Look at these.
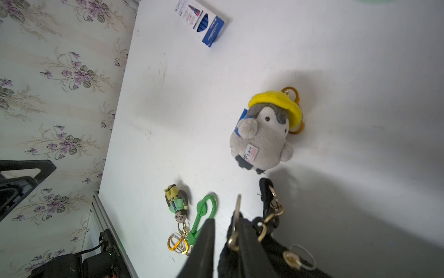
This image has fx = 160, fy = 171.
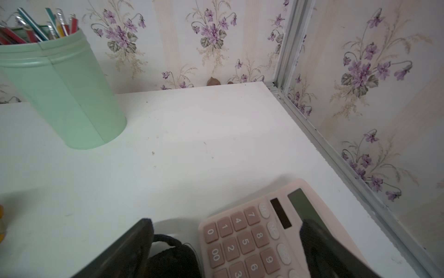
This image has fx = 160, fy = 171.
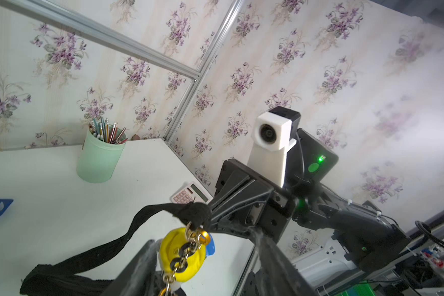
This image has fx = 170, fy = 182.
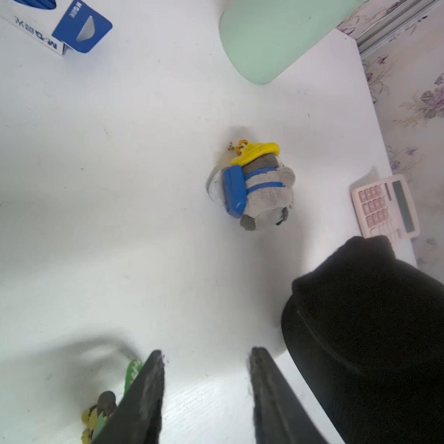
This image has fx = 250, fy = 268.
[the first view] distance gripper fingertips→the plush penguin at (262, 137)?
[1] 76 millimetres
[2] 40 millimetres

[1]

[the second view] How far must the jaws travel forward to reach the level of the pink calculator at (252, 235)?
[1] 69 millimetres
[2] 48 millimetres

[2]

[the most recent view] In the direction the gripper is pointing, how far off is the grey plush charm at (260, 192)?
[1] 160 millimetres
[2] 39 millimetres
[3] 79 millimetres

[1]

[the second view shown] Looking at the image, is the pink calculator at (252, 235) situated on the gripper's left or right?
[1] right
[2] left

[1]

